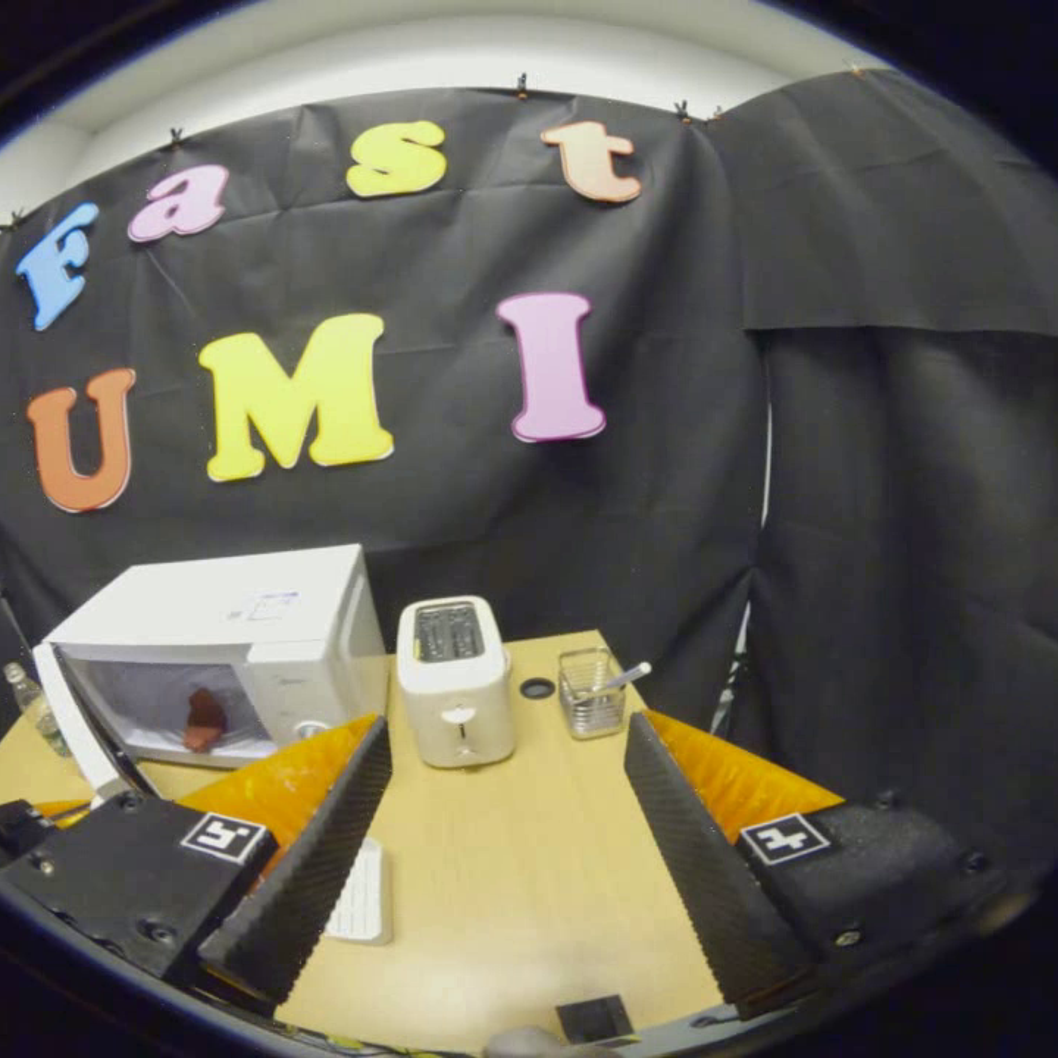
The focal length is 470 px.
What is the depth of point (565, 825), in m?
0.426
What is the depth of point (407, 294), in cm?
76.0
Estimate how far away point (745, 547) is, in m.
0.945
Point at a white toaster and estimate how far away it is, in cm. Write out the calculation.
Pixel: (457, 681)
Endpoints: (395, 684), (510, 679)
Size in the image = sqrt((510 - 395)^2 + (684 - 679)^2) = 115 px
Physical size ≈ 12.7 cm
Distance from the camera = focal length * physical size / size in the image = 470 * 12.7 / 115 = 51.9 cm
